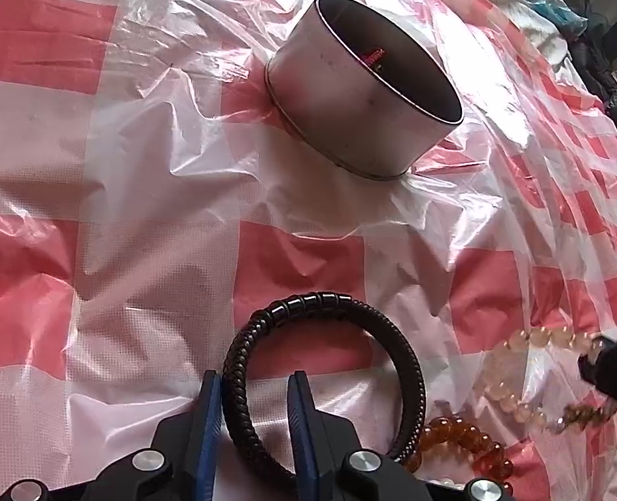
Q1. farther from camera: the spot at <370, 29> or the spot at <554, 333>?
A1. The spot at <554, 333>

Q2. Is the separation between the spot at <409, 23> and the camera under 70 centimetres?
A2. Yes

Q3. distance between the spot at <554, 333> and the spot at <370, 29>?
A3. 24.4 centimetres

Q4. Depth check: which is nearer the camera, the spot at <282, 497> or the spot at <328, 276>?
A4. The spot at <282, 497>

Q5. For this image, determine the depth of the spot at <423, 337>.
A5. 17.1 centimetres

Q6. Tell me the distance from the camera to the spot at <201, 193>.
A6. 13.6 centimetres

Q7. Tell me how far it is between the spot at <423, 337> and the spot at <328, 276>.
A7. 5.4 centimetres

